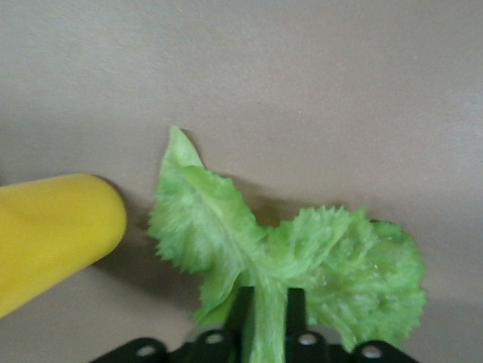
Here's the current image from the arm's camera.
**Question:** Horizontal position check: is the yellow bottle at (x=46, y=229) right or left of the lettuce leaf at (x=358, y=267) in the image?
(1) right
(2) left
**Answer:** (2) left

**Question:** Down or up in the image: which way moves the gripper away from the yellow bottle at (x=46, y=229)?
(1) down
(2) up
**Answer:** (1) down

